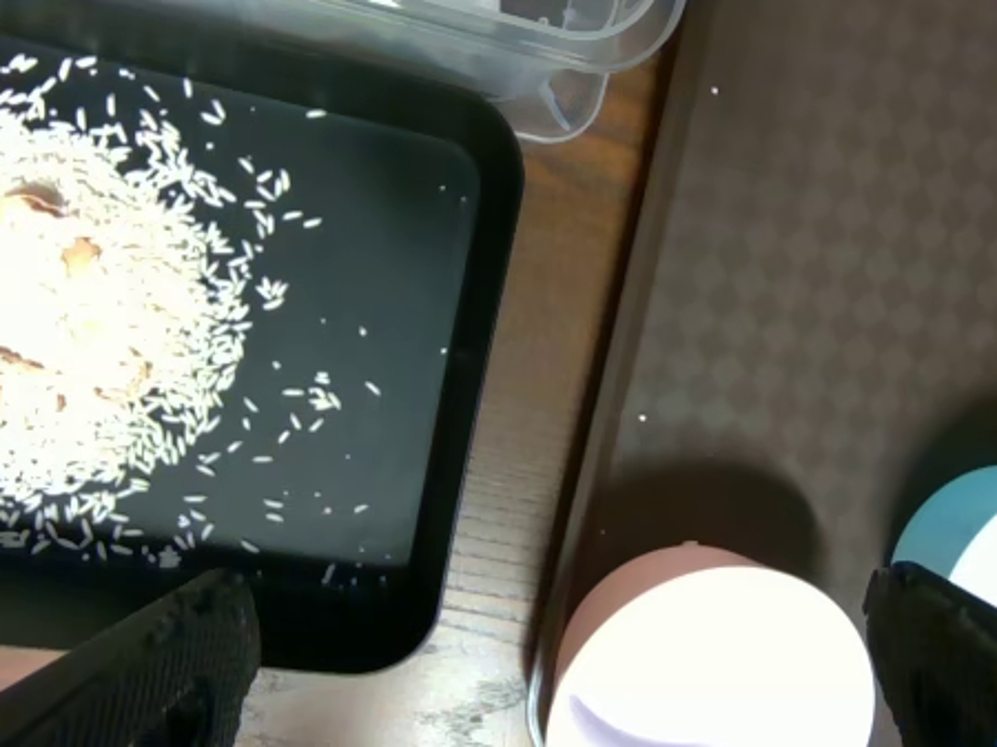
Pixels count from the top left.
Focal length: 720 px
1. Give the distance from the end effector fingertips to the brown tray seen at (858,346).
232 mm.
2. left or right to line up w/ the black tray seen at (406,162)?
Left.
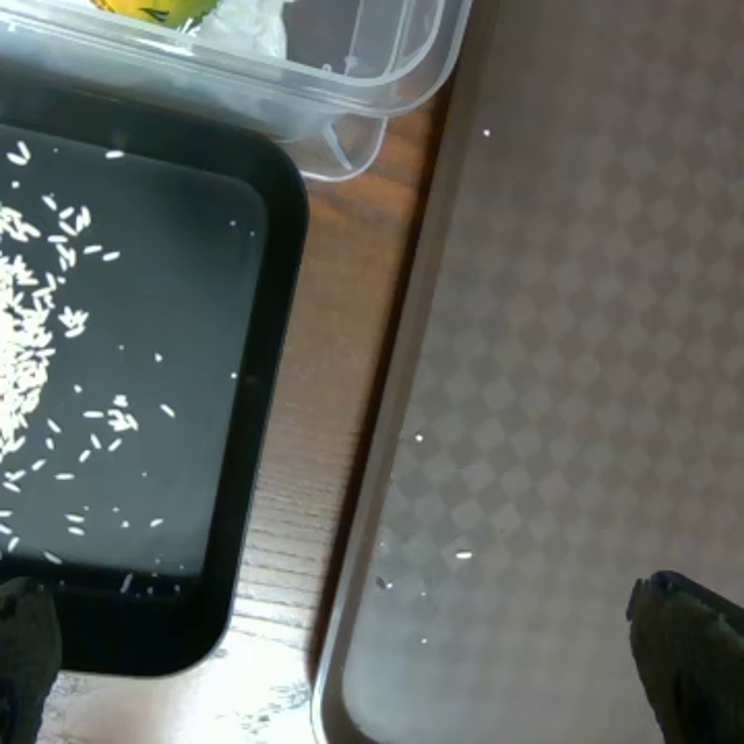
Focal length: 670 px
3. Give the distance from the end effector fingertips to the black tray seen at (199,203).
189 mm.
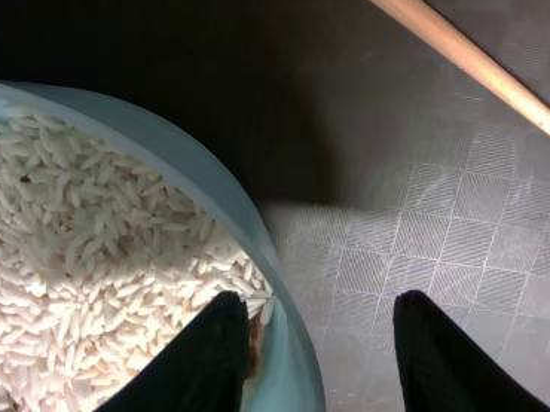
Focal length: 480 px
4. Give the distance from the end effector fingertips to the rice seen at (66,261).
57 mm.
